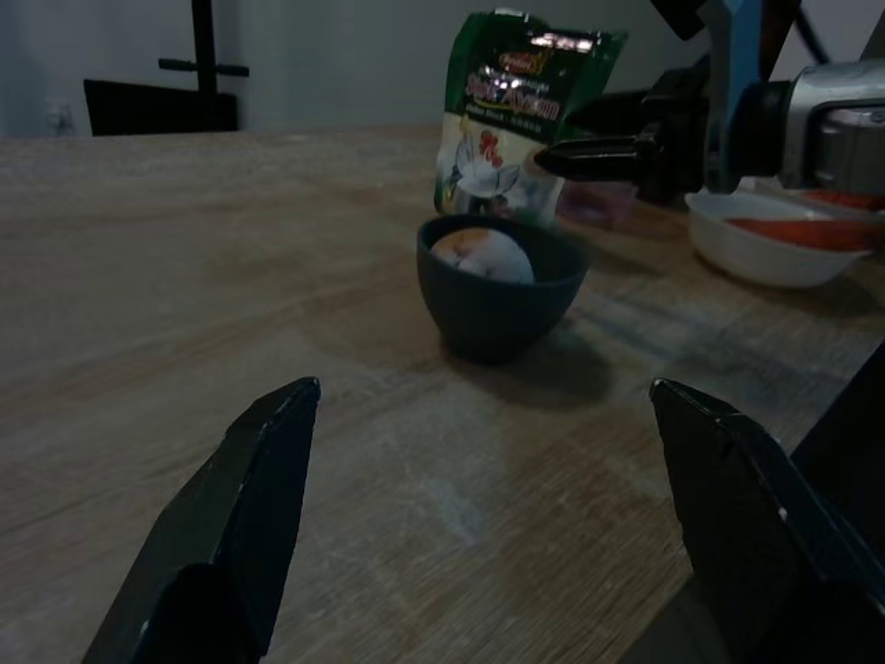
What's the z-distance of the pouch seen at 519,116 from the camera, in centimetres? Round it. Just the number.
46
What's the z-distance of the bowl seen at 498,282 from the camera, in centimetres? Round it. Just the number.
27
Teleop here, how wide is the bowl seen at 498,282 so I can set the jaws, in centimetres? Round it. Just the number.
8
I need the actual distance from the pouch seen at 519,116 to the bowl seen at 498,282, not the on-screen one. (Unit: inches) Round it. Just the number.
9
